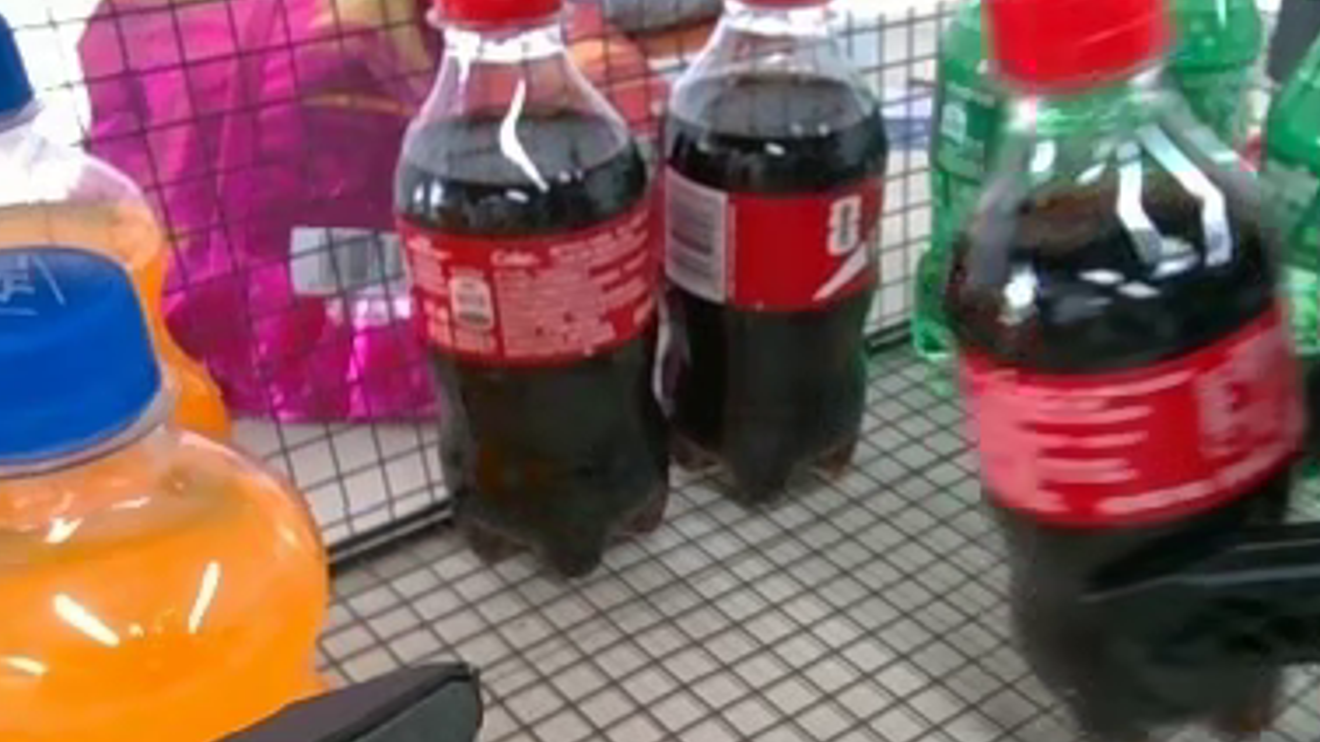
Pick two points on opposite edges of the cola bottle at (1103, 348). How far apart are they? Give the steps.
Actual span: about 5.7 cm
Edges: (964, 375), (1280, 314)
Span in the image = sqrt((1280 - 964)^2 + (375 - 314)^2) = 322 px
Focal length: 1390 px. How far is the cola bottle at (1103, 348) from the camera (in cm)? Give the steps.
Depth = focal length * actual span / span in the image = 1390 * 5.7 / 322 = 24.6 cm
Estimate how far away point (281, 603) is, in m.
0.18
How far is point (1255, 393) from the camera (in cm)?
24.7
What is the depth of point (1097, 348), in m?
0.24
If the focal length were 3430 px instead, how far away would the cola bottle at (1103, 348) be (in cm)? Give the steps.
Depth = focal length * actual span / span in the image = 3430 * 5.7 / 322 = 60.7 cm
